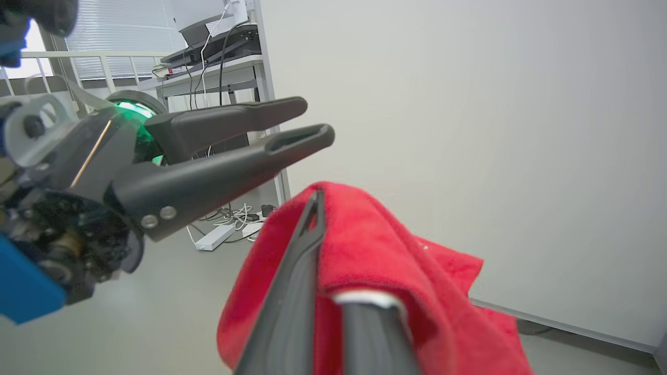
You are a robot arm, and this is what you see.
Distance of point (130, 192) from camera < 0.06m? no
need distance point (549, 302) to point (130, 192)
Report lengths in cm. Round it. Roughly 80cm in a straight line.
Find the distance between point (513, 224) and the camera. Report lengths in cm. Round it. 56cm or so.
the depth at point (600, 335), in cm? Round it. Close to 53cm.
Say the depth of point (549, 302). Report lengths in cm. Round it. It's about 57cm away.
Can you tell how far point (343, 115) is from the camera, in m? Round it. Close to 0.70m.
